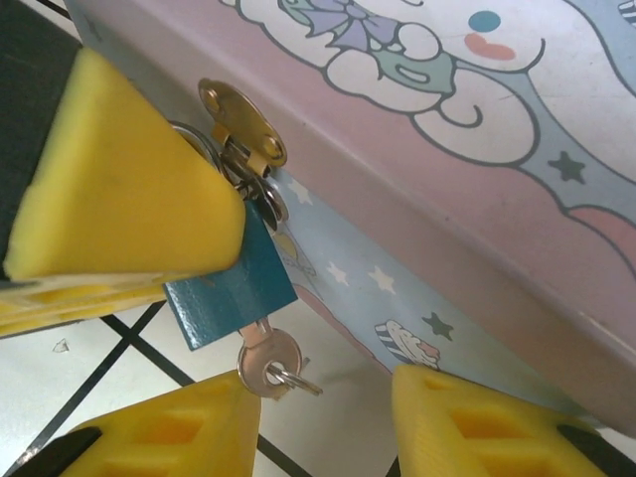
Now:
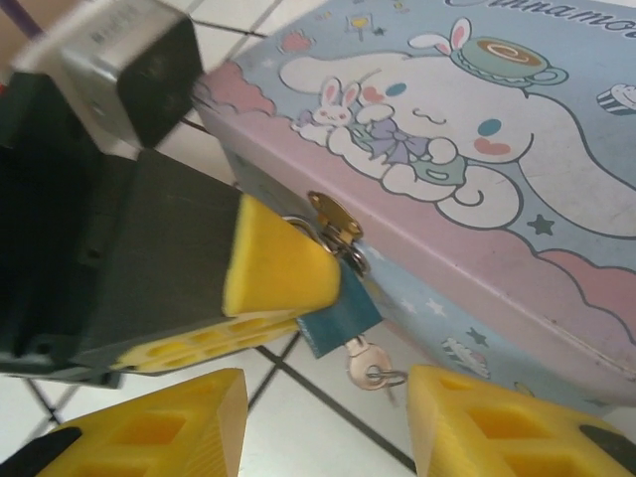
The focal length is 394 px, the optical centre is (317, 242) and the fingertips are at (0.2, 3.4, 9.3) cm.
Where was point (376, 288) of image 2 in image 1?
[292, 245]
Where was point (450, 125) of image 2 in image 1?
[429, 10]
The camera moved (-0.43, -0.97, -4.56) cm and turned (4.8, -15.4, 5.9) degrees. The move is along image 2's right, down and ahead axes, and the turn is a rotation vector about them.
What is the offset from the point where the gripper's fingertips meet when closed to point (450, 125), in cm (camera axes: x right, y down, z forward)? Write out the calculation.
In image 1: (429, 10)
Lens distortion: small
With the camera's turn undone = (429, 10) rotated by (-4.8, 15.4, -5.9) degrees = (521, 14)
Parallax in y = 14 - 125 = -111 px
Pixels from centre = 14 - 242 = -228 px
Depth = (focal length * move down - pixels from centre * move ahead) / parallax = (394 * (-0.97) - (-228) * (-4.56)) / (-111) = (-382.18 - 1039.68) / (-111) = -1421.86 / (-111) = 12.8 cm
Right of the camera = (x - centre x) * depth / focal length = (450 - 317) * 12.8 / 394 = 4.3 cm
Down from the camera = (y - centre y) * depth / focal length = (125 - 242) * 12.8 / 394 = -3.8 cm
Offset = (right, down, depth) - fingertips = (4.3, -3.8, 12.8) - (0.2, 3.4, 9.3) = (4.1, -7.2, 3.5) cm
Between the fingers? no
